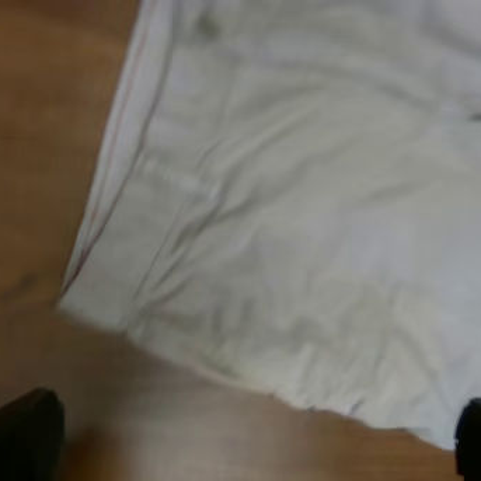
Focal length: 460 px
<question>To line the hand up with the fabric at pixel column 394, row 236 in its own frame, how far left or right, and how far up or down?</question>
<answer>9.6 cm right / 6.3 cm down.</answer>
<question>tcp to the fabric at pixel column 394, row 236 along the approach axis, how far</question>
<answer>23.5 cm.</answer>
